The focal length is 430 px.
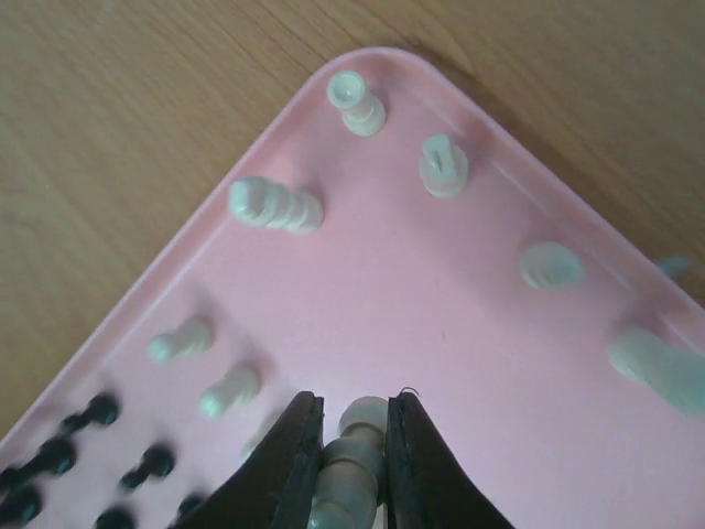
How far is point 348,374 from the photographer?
179 mm

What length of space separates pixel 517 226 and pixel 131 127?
0.597ft

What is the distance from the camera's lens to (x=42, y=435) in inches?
8.66

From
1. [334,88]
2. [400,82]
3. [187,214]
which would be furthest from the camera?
[187,214]

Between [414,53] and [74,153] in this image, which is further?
[74,153]

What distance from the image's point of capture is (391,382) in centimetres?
17.5

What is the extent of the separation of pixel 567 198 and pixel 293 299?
0.369 ft

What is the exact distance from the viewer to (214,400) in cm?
16.6

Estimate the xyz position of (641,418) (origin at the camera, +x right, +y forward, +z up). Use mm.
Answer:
(103, 152, -55)

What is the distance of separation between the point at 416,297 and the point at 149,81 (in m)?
0.16

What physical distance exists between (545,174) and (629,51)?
2.19 inches

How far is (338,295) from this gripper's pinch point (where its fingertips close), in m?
0.09

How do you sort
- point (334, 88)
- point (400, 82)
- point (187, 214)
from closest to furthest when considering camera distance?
1. point (334, 88)
2. point (400, 82)
3. point (187, 214)

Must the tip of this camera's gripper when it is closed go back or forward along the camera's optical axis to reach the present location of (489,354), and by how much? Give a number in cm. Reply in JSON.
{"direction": "forward", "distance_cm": 7.0}

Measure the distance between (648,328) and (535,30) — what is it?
117 millimetres

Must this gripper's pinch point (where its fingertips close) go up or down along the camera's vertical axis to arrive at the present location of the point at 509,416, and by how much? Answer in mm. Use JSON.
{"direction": "down", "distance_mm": 24}

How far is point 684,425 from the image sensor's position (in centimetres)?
14.8

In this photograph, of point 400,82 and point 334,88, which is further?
point 400,82

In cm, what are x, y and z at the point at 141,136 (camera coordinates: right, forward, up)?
(-10.1, 20.5, 6.1)

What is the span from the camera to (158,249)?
0.20m

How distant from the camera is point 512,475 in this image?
0.16 metres

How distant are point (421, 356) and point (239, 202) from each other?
92mm

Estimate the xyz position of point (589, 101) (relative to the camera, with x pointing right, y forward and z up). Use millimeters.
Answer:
(87, 157, 59)

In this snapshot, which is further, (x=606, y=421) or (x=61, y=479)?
(x=61, y=479)

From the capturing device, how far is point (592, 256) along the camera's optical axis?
15.4 centimetres

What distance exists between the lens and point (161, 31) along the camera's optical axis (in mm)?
202

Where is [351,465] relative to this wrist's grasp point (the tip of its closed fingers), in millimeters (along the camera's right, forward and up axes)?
(-1, -13, -5)
